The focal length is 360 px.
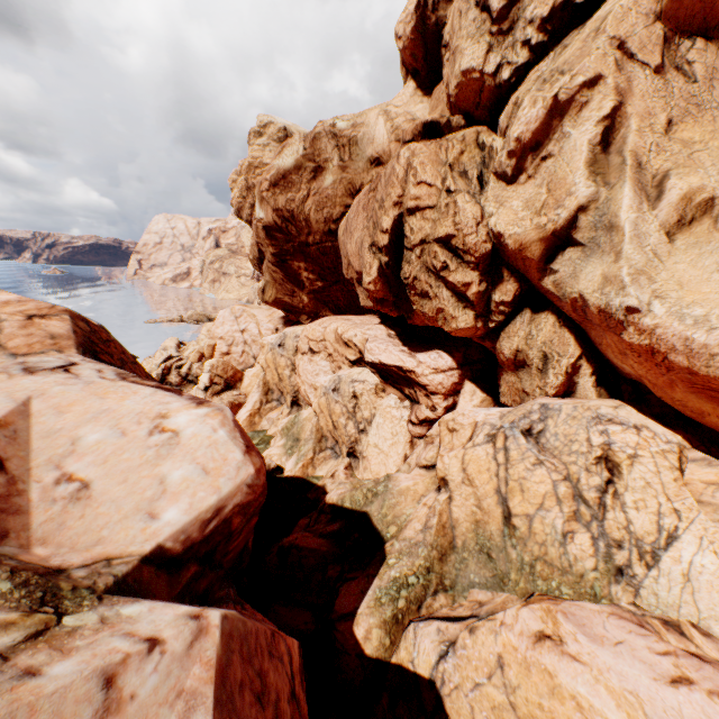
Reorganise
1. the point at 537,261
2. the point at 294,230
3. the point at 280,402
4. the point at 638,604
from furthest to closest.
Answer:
the point at 280,402 → the point at 294,230 → the point at 537,261 → the point at 638,604

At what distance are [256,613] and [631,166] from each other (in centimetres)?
1612

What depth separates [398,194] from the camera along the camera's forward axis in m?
16.0

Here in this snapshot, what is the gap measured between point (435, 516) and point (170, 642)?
10.7 m

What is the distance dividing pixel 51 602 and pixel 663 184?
630 inches

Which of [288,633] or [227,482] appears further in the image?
[288,633]

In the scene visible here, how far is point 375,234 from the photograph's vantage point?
18000 mm

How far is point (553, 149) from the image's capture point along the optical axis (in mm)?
11867

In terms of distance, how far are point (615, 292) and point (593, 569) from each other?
7612 mm

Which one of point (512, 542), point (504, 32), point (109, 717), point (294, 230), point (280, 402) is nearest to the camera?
point (109, 717)

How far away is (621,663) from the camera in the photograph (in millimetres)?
7496

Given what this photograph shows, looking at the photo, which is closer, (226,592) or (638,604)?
(226,592)

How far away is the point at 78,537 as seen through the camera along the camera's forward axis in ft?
21.9

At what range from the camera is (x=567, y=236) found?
11695 mm

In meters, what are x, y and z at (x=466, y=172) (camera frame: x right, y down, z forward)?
(4.50, -7.84, 15.07)

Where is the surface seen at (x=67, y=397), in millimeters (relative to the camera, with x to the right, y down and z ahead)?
(-7298, 942, 9000)

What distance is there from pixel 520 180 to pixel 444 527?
1284cm

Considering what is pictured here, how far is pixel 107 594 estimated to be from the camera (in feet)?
17.7

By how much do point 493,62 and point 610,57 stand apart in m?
5.62

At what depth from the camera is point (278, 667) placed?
19.5 ft

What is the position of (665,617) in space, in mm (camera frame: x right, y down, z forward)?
(7744, 6522, 9094)

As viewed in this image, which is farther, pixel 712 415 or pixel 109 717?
pixel 712 415

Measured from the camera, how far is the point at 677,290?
9039mm
